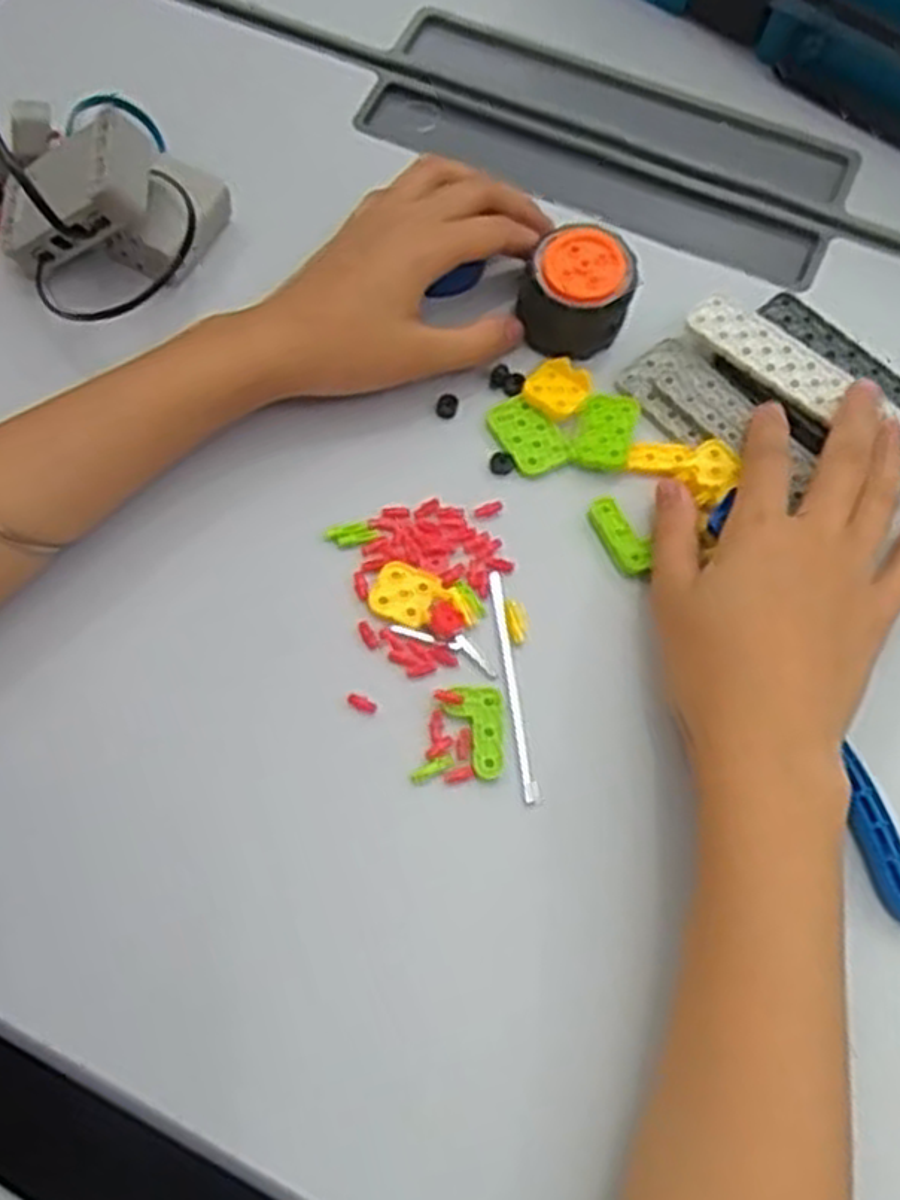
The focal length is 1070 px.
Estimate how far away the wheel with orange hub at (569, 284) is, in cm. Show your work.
Opposite edges: (576, 223), (576, 361)
Real size ~ 6.2 cm
Size in the image = 361 - 223 = 138 px
Depth = focal length * real size / size in the image = 1070 * 6.2 / 138 = 48.1 cm
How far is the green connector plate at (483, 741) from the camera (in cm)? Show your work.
Opposite edges: (451, 687), (497, 779)
Real size ~ 4.1 cm
Size in the image = sqrt((497 - 451)**2 + (779 - 687)**2) = 103 px
Depth = focal length * real size / size in the image = 1070 * 4.1 / 103 = 42.6 cm
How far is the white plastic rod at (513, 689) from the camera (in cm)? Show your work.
Opposite edges: (492, 571), (531, 806)
Real size ~ 9.7 cm
Size in the image = sqrt((531 - 492)**2 + (806 - 571)**2) = 238 px
Depth = focal length * real size / size in the image = 1070 * 9.7 / 238 = 43.6 cm
